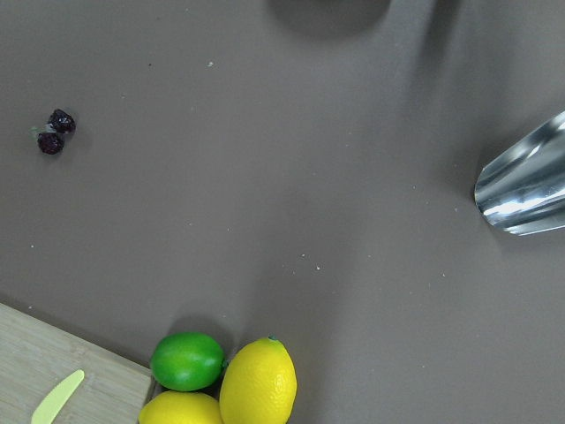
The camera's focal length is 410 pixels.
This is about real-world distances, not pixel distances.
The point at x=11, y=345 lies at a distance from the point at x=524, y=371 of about 51.6 centimeters.
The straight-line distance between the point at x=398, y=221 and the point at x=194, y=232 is 20.9 centimeters.
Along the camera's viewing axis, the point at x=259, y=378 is 35.2 centimeters out.
